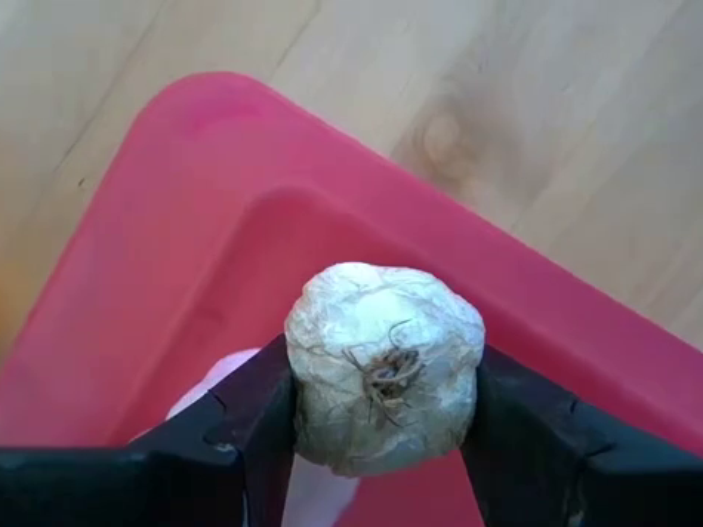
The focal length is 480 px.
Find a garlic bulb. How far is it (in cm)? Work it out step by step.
Pixel: (382, 330)
Endpoints: (384, 267), (384, 472)
Apparent span = 472 - 267 = 205 px
Actual span: about 4.0 cm
Distance = focal length * actual span / apparent span = 480 * 4.0 / 205 = 9.4 cm
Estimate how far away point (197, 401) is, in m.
0.072
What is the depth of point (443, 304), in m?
0.091
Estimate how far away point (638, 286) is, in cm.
15.2
